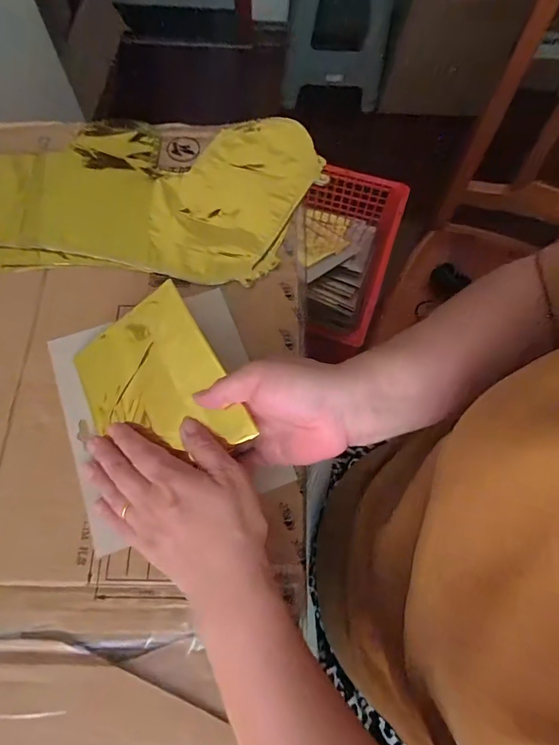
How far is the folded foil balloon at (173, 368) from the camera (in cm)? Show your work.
Edge pixels: (163, 282), (251, 441)
Actual size ≈ 14.1 cm
Apparent size = sqrt((251 - 163)^2 + (441 - 282)^2) = 182 px
Focal length ≈ 400 px
Distance = focal length * actual size / apparent size = 400 * 14.1 / 182 = 31.0 cm
